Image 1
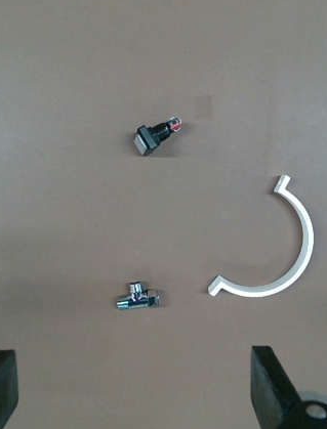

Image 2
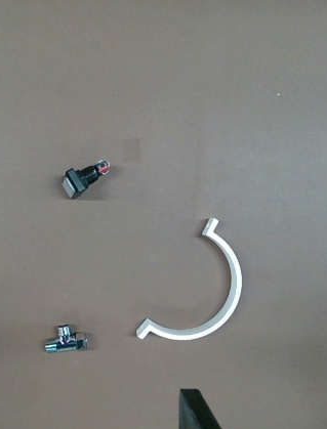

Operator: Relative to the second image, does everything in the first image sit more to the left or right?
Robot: right
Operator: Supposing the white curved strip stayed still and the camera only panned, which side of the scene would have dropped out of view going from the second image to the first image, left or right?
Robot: right
